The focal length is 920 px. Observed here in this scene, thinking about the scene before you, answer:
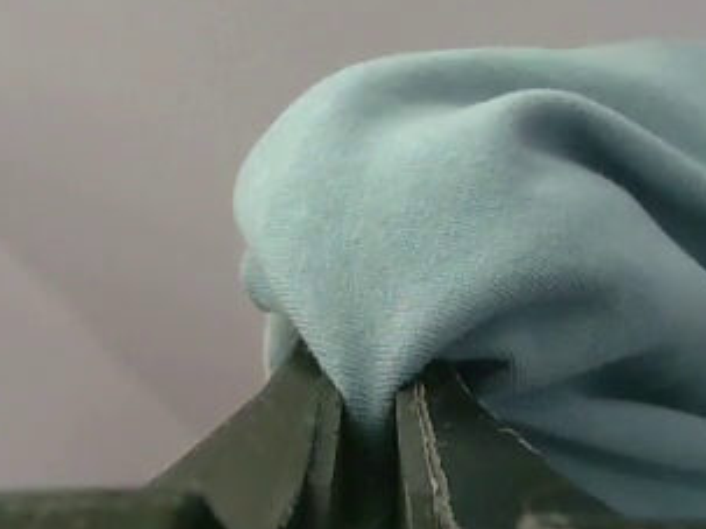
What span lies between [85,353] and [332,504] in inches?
44.36

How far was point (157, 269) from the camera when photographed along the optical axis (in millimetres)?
1020

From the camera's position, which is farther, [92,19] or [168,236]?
[168,236]

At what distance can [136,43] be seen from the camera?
0.793 m

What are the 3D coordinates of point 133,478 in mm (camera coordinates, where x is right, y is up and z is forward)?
(-271, -265, 1162)

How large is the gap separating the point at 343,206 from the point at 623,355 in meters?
0.045

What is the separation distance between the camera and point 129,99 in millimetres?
844

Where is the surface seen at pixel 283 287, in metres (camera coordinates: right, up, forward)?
(-0.009, -0.003, 0.119)

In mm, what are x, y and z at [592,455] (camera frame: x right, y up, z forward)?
(36, -28, 137)

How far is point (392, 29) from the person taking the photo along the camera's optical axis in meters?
0.694

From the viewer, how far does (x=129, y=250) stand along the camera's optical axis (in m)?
1.012

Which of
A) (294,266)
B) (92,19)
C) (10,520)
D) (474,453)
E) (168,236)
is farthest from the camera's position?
(168,236)

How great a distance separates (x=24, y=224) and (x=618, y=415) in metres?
1.000

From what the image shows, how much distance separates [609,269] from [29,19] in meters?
0.796

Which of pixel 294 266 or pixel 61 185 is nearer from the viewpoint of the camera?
pixel 294 266

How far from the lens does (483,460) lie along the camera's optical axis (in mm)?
83

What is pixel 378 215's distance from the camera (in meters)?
0.122

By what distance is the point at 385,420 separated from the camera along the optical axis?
11.2 centimetres

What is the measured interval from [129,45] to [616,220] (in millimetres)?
730

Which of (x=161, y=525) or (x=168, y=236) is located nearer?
(x=161, y=525)

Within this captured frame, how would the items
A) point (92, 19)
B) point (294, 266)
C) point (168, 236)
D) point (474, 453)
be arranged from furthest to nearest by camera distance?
point (168, 236) → point (92, 19) → point (294, 266) → point (474, 453)

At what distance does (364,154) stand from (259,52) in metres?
0.652

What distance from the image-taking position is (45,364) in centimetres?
109.6
